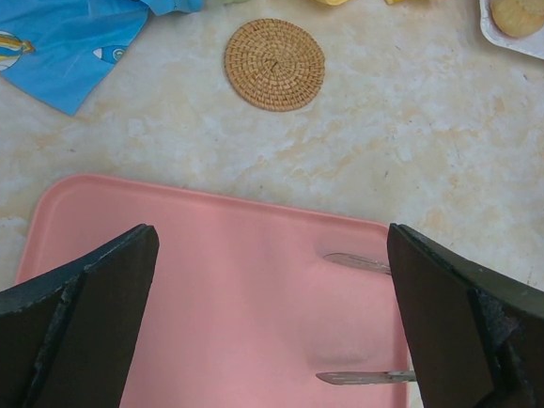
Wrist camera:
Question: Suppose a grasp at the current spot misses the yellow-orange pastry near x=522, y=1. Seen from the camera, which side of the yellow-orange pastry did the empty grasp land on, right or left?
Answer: left

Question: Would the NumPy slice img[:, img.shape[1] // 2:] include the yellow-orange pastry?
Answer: yes

